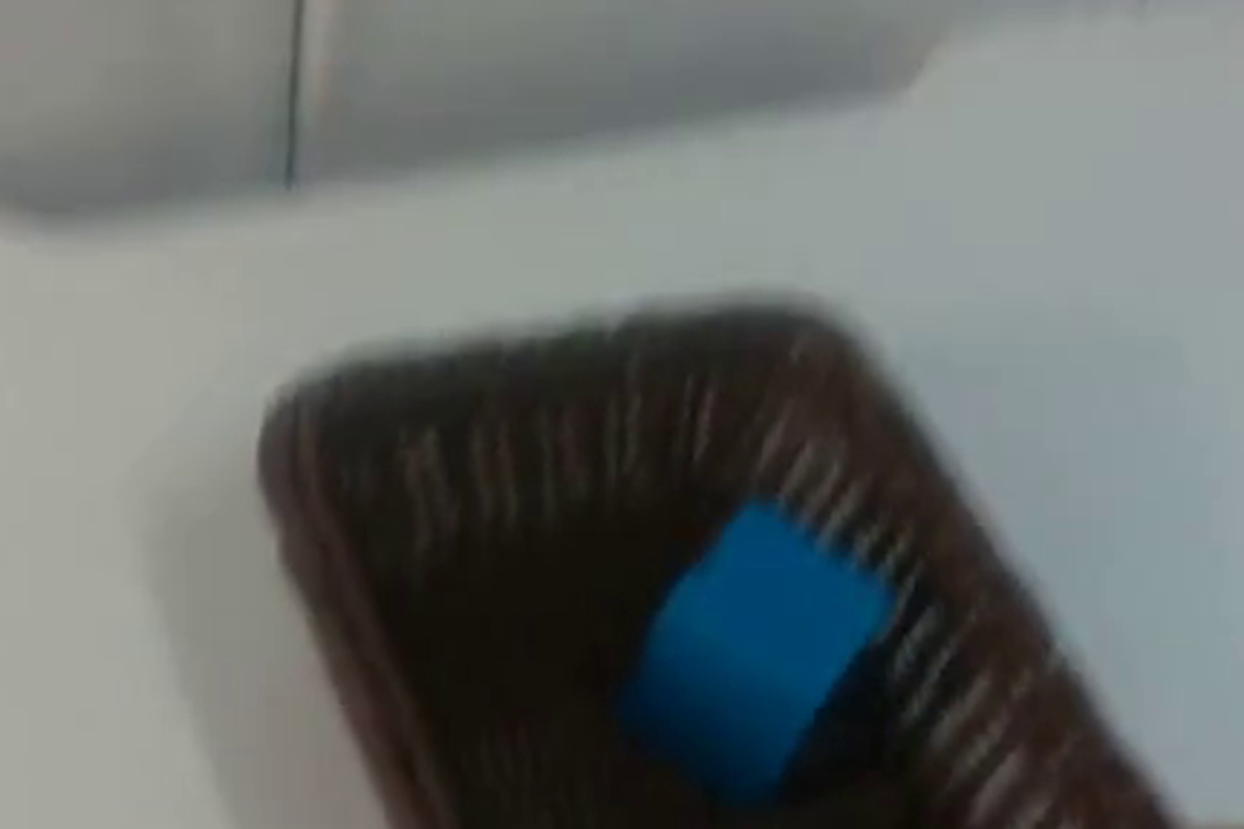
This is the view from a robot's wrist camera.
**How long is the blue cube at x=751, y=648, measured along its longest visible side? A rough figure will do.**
3 in

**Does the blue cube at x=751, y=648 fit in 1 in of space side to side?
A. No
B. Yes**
A

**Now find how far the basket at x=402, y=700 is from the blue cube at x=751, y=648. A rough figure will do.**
4 in

